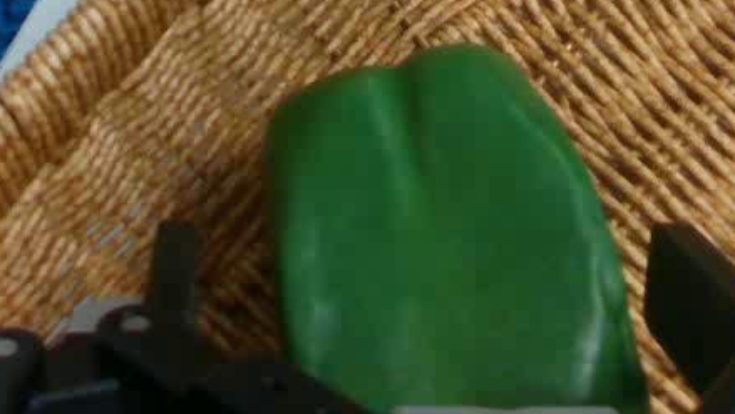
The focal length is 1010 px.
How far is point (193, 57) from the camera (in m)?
0.217
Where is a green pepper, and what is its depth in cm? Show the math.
Position in the image: (451, 277)
Edge pixels: (278, 268), (605, 221)
Apparent size = √((605 - 278)² + (268 - 221)²) = 330 px
Physical size ≈ 5.9 cm
Distance from the camera = focal length × physical size / apparent size = 1010 × 5.9 / 330 = 18.1 cm
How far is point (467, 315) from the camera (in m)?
0.175
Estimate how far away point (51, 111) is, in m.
0.192
